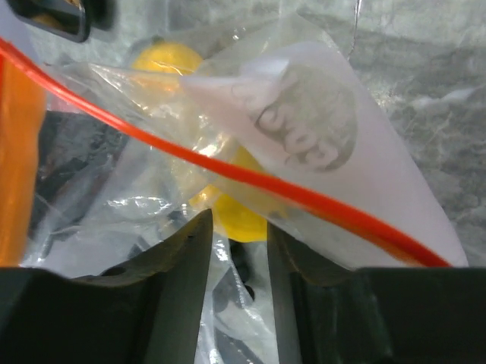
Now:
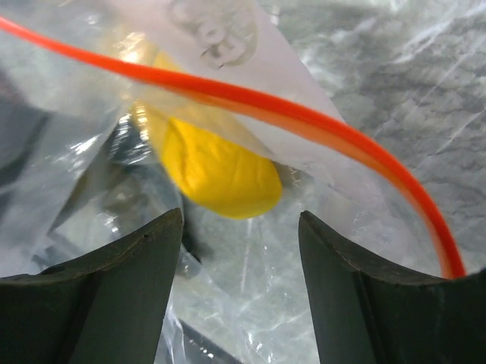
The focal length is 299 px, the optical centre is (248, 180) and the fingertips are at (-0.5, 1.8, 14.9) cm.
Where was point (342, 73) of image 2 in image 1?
[421, 143]
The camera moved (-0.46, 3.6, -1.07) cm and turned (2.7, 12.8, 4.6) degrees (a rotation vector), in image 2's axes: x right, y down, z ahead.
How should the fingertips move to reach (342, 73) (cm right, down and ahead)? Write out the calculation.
In image 1: (421, 143)
Lens distortion: small
Without the rotation = (421, 143) rotated by (-2.7, -12.8, -4.6) degrees = (338, 150)
Disparity in y = 150 - 73 = 77 px
Pixels from centre = 150 - 180 = -30 px
Depth = (focal length · move down - pixels from centre · move ahead) / disparity = (299 · 3.6 - (-30) · (-1.07)) / 77 = (1076.4 - 32.1) / 77 = 1044.3 / 77 = 13.6 cm
Right of the camera = (x - centre x) · depth / focal length = (342 - 248) · 13.6 / 299 = 4.3 cm
Down from the camera = (y - centre y) · depth / focal length = (73 - 180) · 13.6 / 299 = -4.9 cm
Offset = (right, down, depth) - fingertips = (4.3, -4.9, 13.6) - (-0.5, 1.8, 14.9) = (4.8, -6.7, -1.3) cm
Would the fingertips close on that exact spot? no
